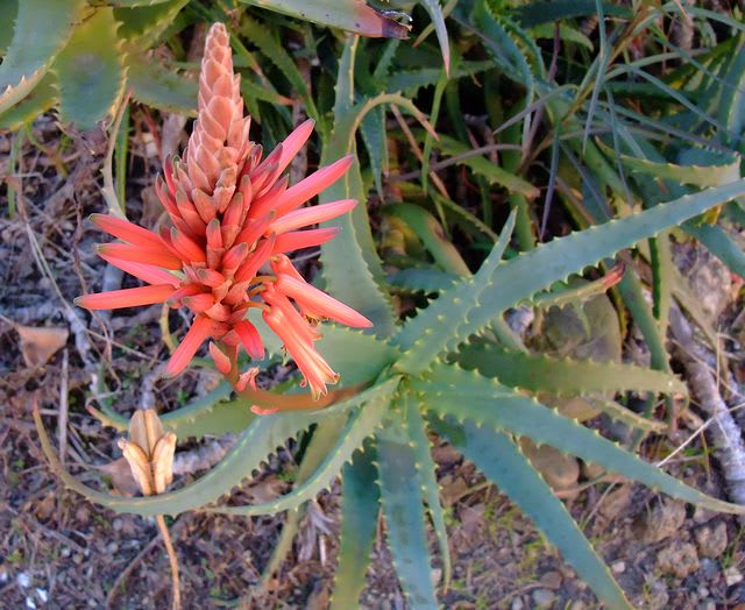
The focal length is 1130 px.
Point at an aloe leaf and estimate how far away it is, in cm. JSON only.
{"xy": [354, 226], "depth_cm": 68.1}
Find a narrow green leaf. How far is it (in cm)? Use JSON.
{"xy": [562, 371], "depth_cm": 64.9}
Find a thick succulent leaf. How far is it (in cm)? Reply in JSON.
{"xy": [226, 469], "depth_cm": 59.5}
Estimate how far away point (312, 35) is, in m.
0.730
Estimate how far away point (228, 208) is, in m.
0.442
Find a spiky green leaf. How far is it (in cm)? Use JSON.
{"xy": [91, 71], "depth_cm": 62.3}
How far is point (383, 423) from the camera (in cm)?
64.4
